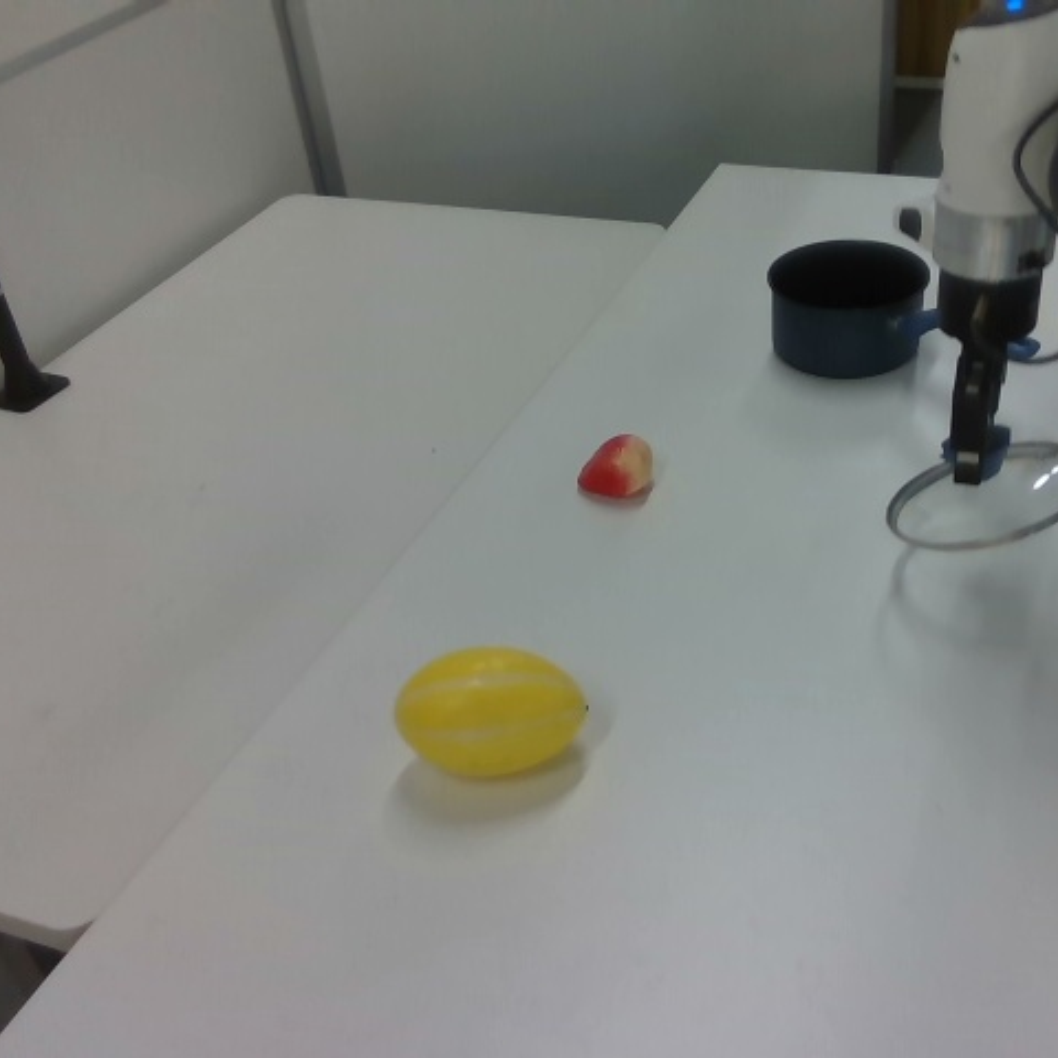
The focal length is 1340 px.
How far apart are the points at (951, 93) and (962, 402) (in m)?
0.22
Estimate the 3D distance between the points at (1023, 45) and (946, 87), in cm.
6.3
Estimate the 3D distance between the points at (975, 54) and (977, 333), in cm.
20.3
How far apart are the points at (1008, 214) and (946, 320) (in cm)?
10.0
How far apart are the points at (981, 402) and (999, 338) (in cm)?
5.0
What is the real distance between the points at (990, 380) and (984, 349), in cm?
2.7
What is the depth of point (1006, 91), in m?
0.89
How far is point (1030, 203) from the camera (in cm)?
93.5
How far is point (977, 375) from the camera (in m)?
1.00
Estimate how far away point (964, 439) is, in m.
1.03
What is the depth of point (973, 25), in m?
0.90
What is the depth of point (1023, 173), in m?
0.92
